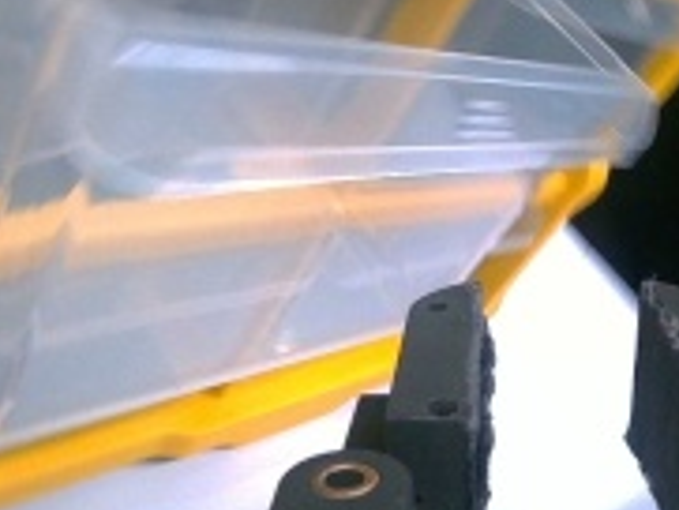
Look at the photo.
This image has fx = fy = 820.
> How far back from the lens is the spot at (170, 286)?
8.4in
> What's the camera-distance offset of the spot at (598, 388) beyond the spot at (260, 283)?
7.7in
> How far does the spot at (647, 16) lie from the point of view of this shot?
9.1in
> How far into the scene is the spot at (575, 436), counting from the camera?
15.5in
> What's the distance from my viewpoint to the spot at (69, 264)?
7.4in
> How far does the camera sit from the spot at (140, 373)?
9.1in
